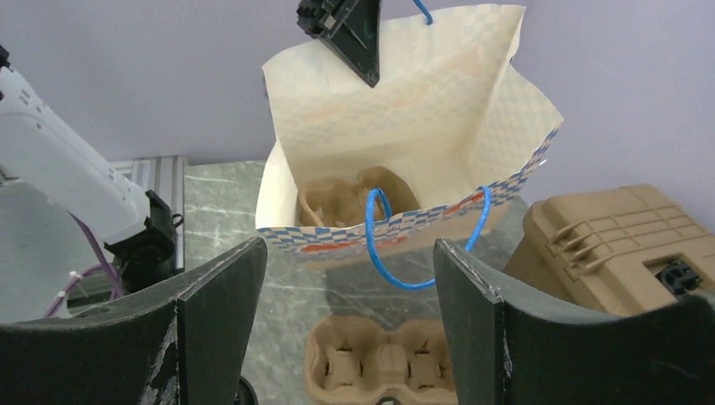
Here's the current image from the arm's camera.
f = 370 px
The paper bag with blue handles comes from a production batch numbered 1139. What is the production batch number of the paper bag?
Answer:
The paper bag's production batch number is 1139.
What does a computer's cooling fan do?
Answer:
It moves air past hot parts to keep them from overheating.
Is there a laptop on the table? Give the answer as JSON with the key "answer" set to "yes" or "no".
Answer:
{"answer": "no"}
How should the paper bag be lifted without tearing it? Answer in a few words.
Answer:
Gently, by both handles.
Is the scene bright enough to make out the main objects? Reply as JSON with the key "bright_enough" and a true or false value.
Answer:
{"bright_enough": true}
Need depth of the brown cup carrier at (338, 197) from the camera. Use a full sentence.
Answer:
From the lens, the brown cup carrier at (338, 197) is about 0.475m away.
